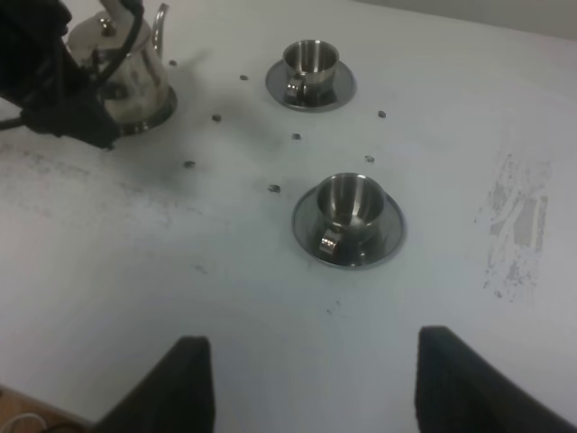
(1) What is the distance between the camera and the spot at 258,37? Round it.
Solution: Somewhere near 0.67 metres.
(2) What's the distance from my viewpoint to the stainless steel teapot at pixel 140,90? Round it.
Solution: It's about 0.51 metres away.
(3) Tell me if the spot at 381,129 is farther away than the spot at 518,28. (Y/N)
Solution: N
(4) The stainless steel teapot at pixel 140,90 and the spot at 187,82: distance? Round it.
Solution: 0.10 metres or so.
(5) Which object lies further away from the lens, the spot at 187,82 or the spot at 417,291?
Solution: It's the spot at 187,82.
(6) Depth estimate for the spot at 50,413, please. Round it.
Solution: 0.37 metres or so.
